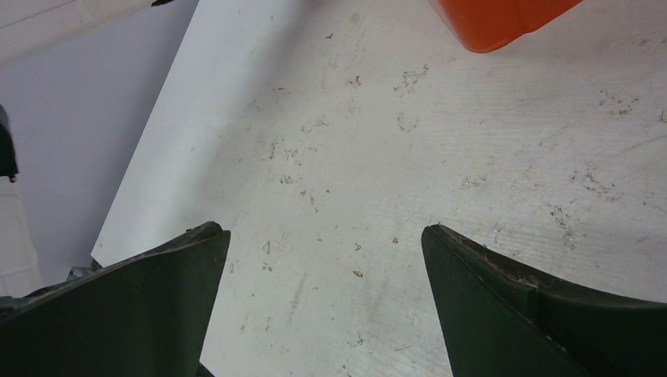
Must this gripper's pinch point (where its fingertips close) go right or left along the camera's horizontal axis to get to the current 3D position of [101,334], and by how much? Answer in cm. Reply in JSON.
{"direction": "left", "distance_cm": 4.4}

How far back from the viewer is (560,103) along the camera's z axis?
0.802 ft

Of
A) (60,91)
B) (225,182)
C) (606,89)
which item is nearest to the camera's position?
(606,89)

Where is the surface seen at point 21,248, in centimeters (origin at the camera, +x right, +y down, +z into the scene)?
(-32.2, 6.3, 35.1)

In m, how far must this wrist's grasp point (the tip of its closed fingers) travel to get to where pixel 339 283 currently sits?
0.172

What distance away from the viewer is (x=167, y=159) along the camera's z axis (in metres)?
0.591

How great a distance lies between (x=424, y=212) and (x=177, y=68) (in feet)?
2.068

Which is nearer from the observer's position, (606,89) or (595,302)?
(595,302)

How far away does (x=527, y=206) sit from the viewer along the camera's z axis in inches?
9.31

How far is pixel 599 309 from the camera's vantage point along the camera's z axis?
0.054 meters

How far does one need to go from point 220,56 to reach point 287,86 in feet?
0.723

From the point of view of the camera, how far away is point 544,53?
26.3 centimetres

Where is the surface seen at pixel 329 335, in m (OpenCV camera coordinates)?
(-0.001, 0.128, 0.295)

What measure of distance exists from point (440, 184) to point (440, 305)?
0.165 metres

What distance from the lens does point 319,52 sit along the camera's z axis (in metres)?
0.432

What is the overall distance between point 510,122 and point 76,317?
0.282 m

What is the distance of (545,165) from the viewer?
237 mm

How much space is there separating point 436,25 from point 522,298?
0.325 m

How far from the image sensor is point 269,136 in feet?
1.435

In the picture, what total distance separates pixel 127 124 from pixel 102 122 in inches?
1.84

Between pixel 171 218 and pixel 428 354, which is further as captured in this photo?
pixel 171 218

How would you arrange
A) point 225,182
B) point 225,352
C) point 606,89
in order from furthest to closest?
point 225,182, point 225,352, point 606,89

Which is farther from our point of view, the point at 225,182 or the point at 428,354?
the point at 225,182

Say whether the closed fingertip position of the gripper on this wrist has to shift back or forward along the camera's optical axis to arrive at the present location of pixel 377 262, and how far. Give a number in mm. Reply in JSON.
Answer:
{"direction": "forward", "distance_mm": 141}

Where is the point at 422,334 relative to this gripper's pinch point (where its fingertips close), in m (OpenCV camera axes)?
(0.071, 0.090, 0.101)

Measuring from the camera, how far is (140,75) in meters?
0.714

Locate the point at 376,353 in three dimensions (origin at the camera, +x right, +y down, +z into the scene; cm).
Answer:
(3.6, 12.9, 26.6)
